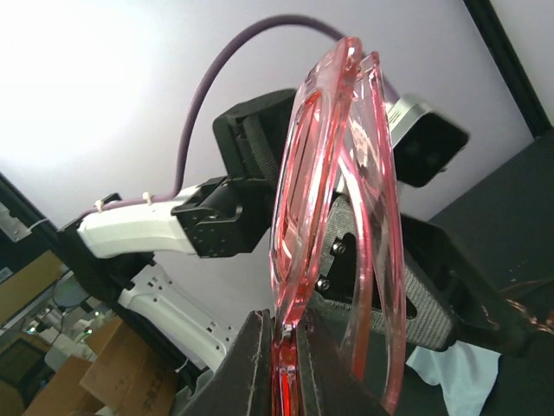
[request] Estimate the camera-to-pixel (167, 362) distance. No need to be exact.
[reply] approximately 0.82 m
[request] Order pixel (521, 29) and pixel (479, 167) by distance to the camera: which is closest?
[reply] pixel (521, 29)
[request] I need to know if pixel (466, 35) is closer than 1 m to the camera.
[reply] yes
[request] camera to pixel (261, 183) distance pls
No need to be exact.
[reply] approximately 0.27 m
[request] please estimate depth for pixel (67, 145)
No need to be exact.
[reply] approximately 0.70 m
